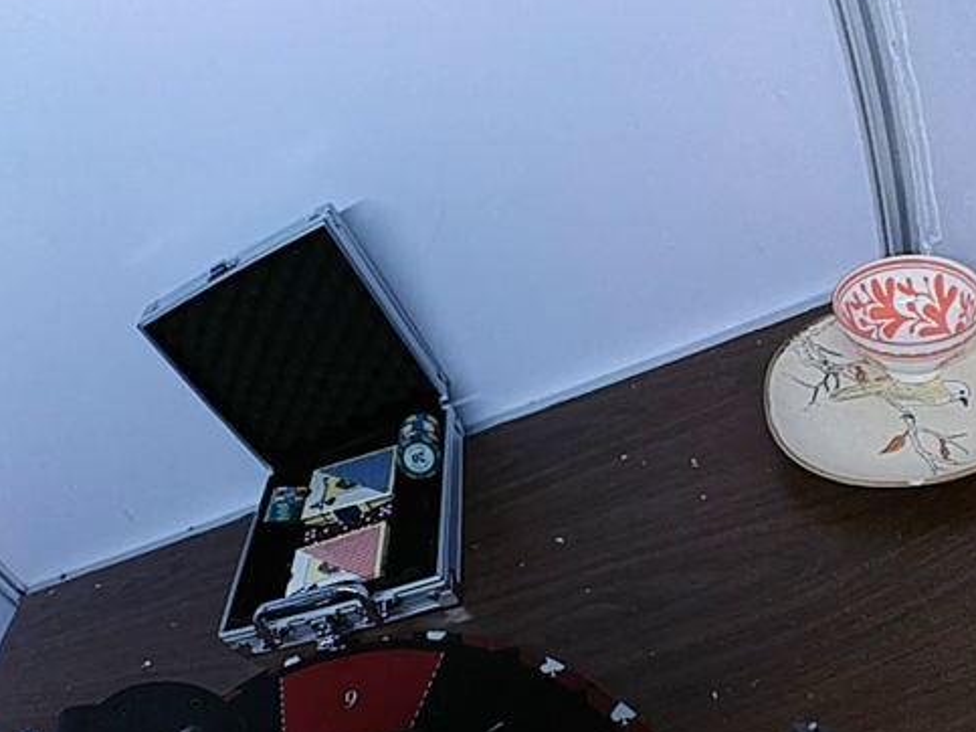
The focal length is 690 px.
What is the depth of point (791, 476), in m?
0.43
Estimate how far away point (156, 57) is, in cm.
45.1
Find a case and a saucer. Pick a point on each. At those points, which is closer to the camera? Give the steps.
Case: pixel (294, 340), depth ≈ 56.8 cm
Saucer: pixel (855, 425), depth ≈ 42.5 cm
Comparison: 42.5 < 56.8
Answer: saucer
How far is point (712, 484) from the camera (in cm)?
46.3
